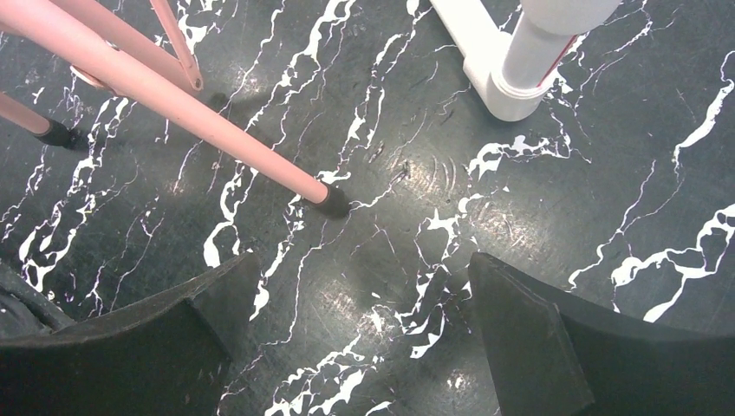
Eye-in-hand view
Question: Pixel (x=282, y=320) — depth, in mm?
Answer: 261 mm

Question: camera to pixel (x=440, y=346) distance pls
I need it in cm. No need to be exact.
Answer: 24 cm

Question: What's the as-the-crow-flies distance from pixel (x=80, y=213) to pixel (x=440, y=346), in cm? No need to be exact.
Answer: 30 cm

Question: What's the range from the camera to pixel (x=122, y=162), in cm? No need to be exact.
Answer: 30 cm

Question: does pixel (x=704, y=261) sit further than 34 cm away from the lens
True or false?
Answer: false

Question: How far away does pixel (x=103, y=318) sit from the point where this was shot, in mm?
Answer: 83 mm

